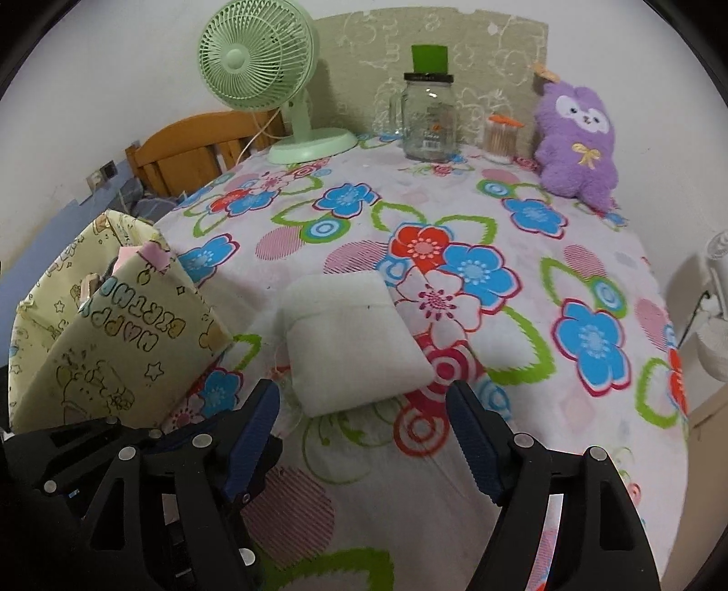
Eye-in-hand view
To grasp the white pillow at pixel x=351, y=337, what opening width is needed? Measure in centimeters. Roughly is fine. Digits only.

7

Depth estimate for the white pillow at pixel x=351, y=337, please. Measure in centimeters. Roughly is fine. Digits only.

15

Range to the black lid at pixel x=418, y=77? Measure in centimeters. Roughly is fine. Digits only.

27

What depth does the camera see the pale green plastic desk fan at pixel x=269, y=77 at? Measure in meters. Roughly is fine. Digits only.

0.28

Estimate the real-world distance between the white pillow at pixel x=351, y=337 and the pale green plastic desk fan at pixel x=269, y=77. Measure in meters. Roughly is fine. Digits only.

0.38

